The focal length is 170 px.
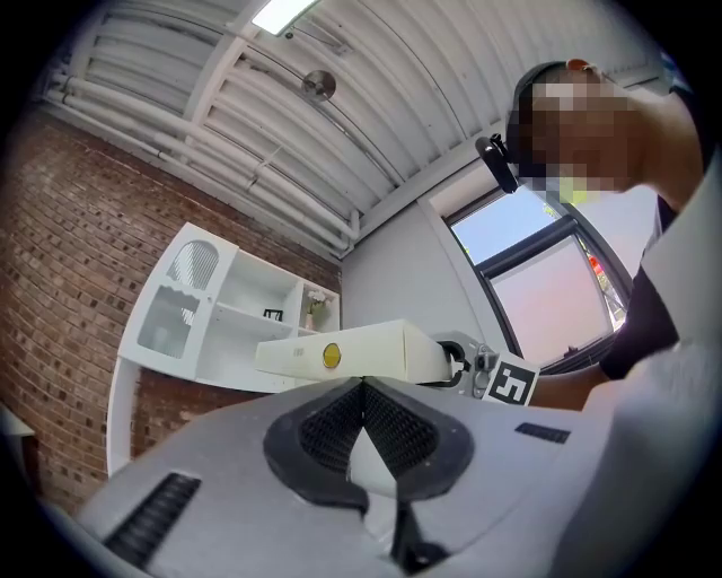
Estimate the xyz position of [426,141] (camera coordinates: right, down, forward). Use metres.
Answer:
(0.644, -1.456, 1.316)

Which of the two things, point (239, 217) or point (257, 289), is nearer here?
point (257, 289)

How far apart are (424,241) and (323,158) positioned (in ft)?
4.10

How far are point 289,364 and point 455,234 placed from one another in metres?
1.80

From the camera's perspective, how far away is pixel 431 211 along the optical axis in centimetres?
141.8

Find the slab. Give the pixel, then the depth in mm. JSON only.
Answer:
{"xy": [339, 352], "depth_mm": 172}

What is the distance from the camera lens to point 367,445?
0.97 meters

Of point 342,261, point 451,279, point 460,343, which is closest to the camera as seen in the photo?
point 460,343

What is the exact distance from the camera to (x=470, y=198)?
147.2 centimetres

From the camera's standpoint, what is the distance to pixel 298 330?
934 millimetres

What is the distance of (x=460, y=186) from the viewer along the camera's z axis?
1381mm

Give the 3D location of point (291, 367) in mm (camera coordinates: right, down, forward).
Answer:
(-97, 109, 213)

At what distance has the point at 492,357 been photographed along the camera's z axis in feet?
0.65

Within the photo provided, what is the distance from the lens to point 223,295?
2.969 ft

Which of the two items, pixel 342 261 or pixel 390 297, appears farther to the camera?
pixel 342 261

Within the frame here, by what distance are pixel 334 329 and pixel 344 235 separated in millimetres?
1054

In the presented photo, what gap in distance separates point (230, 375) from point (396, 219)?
1.92 metres

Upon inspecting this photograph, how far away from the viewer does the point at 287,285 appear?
1.13 metres
